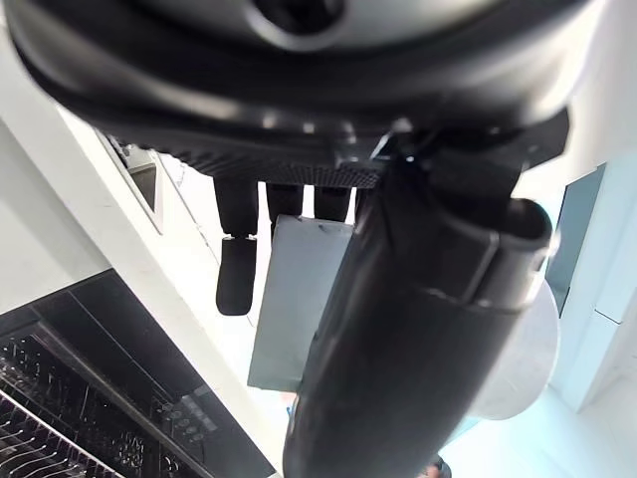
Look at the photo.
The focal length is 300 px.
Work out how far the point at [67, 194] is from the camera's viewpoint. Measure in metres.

It's 0.269 metres away.

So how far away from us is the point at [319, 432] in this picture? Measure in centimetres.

Its depth is about 7.5 centimetres.

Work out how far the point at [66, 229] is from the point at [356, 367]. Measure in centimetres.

They're about 35.6 centimetres apart.

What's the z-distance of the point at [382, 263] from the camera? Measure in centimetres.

Around 5.5 centimetres.

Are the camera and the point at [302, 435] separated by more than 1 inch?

yes

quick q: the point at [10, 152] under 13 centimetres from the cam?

no

